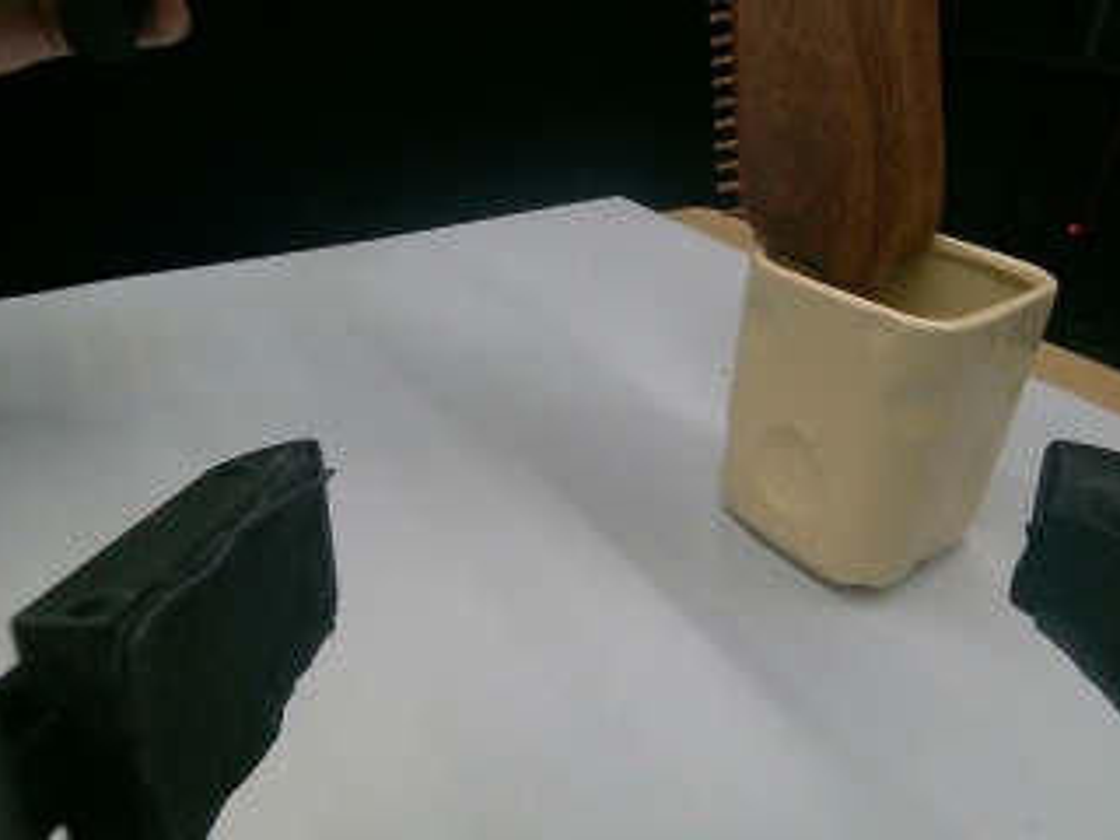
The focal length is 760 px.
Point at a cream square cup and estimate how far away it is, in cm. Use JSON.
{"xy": [876, 383], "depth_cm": 22.8}
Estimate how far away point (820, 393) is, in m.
0.245
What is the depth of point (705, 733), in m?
0.226
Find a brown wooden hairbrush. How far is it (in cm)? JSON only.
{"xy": [838, 78], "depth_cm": 23.1}
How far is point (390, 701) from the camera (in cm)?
23.2
